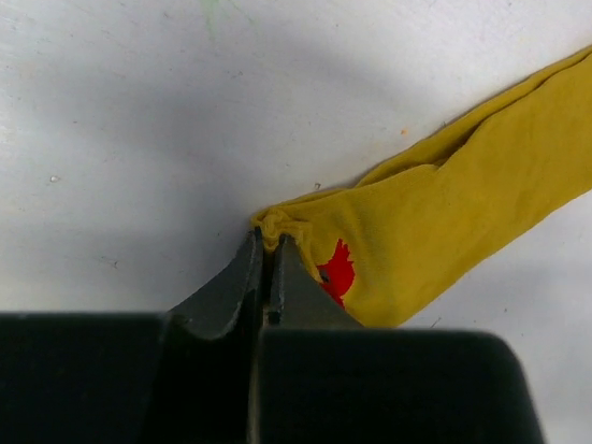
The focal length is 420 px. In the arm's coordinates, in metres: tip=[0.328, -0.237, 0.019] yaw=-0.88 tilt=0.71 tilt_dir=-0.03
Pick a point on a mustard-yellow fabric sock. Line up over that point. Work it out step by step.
Mustard-yellow fabric sock: at (389, 241)
Where the gripper would land: (262, 232)
Offset right in the picture: about 0.051 m
Offset up in the picture: about -0.009 m
Picture right, in the arm's axes = (cos(yaw), sin(yaw)) = (cos(-0.88), sin(-0.88)) = (0.637, -0.771)
Picture up, in the arm's axes = (-sin(yaw), cos(yaw)) = (0.771, 0.637)
Move = offset right * picture right + offset up * picture up = 0.051 * (0.637, -0.771) + (-0.009) * (0.771, 0.637) = (0.026, -0.045) m
Goal = tip + move = (0.328, -0.237) + (0.026, -0.045) = (0.354, -0.282) m
Length of the move = sqrt(0.026^2 + (-0.045)^2) = 0.052 m
Lined up to begin with (within 0.02 m)? 0.052 >= 0.02, so no
